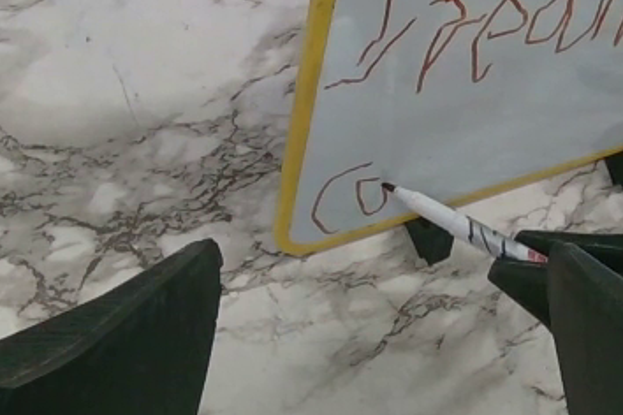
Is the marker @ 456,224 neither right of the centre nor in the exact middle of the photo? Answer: No
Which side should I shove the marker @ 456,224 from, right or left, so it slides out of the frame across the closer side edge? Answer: Left
